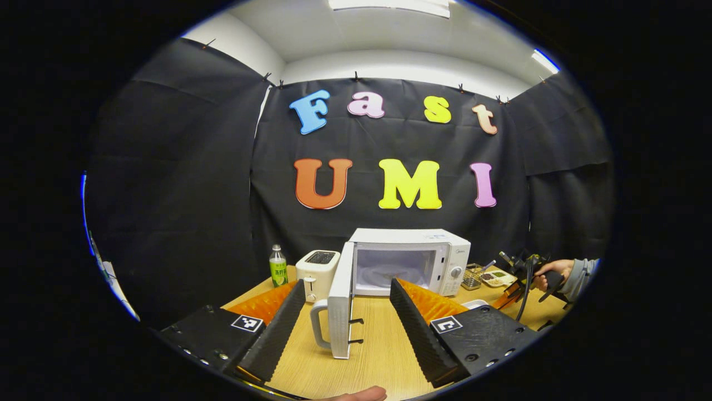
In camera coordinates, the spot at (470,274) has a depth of 557 mm.
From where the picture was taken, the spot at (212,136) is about 612 mm away.
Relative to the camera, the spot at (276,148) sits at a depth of 926 mm.
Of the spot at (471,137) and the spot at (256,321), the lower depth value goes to the spot at (256,321).
